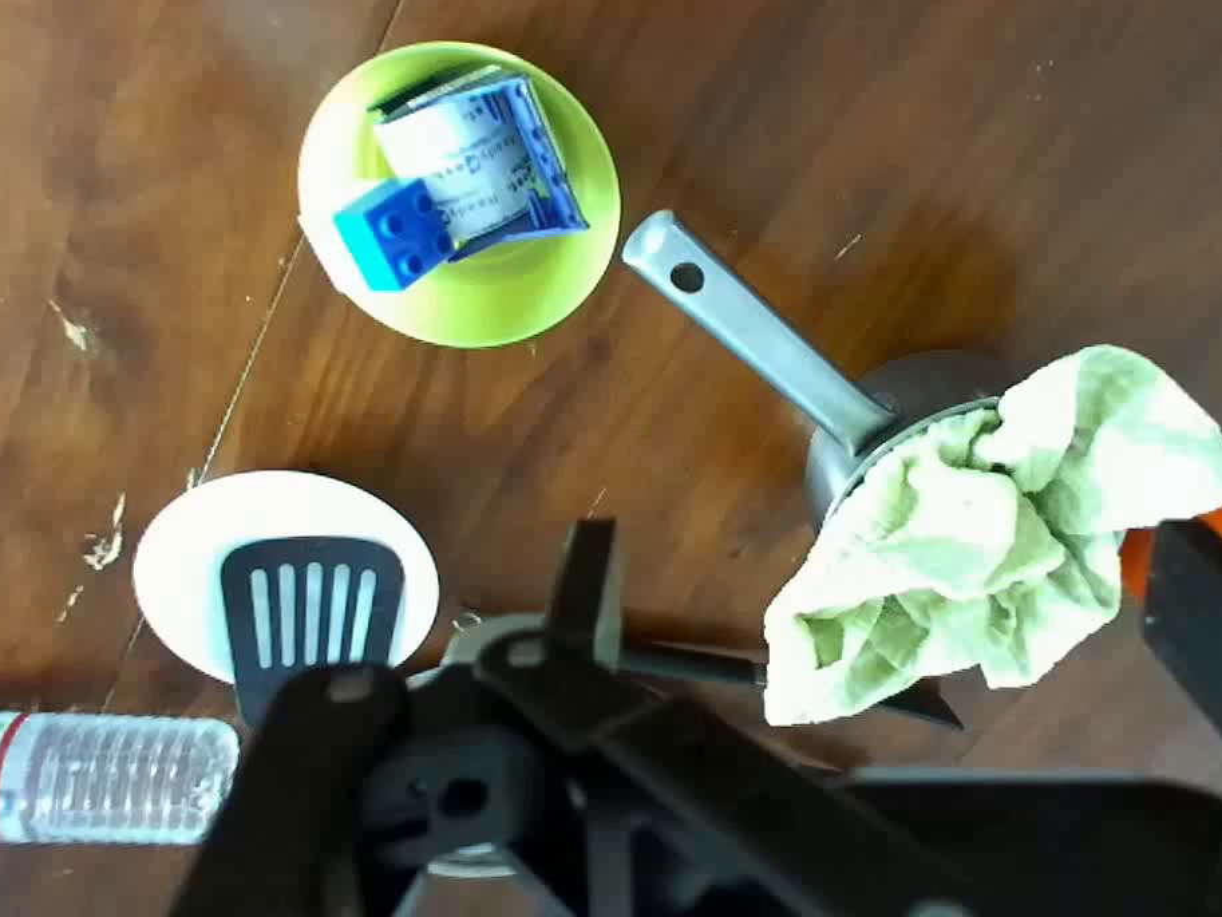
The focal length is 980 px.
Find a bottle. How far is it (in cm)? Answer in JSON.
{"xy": [94, 778], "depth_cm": 49.2}
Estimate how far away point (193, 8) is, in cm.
37.3
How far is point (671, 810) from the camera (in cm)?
8.4
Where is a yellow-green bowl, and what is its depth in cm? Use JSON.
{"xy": [507, 304], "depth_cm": 40.9}
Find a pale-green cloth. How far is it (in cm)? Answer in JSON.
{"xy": [963, 544], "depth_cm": 40.9}
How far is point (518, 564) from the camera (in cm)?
52.8
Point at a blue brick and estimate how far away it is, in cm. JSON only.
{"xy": [394, 236], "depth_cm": 35.8}
